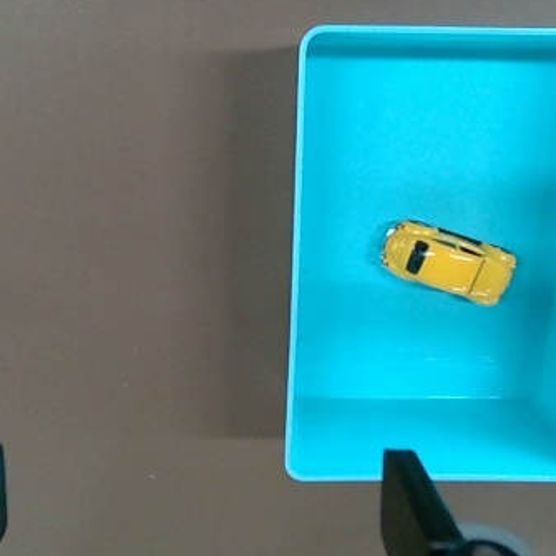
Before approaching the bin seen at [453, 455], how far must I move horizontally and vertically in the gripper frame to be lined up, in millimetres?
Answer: right by 174 mm / down by 146 mm
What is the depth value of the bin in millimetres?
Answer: 481 mm
